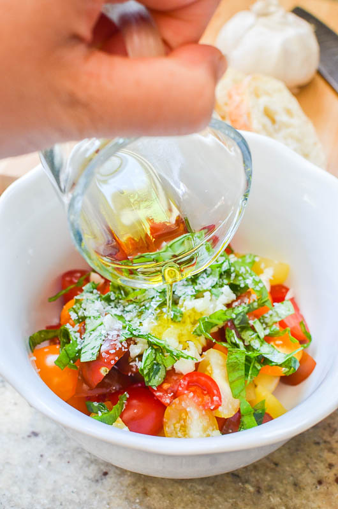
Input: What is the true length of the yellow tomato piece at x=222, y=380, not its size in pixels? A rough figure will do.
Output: 0.03 m
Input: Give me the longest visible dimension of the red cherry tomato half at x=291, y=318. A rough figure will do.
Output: 0.03 m
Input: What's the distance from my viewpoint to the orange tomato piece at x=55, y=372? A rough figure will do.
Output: 0.31 m
